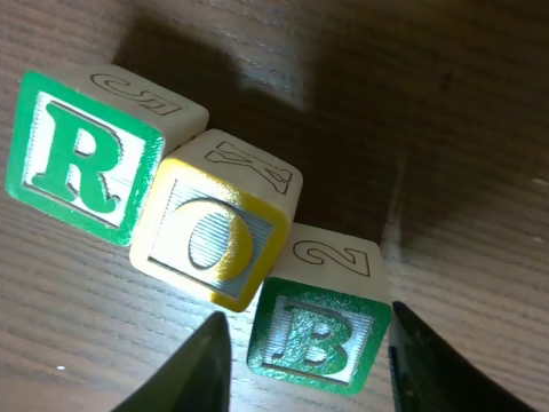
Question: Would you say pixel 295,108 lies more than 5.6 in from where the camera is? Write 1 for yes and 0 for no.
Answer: 0

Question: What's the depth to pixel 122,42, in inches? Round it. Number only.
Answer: 4

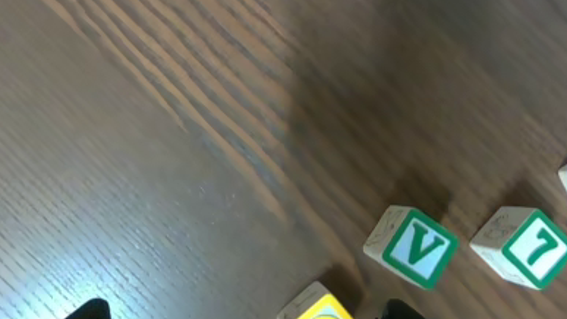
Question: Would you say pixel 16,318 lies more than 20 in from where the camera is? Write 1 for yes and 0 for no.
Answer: 0

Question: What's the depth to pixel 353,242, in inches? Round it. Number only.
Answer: 10

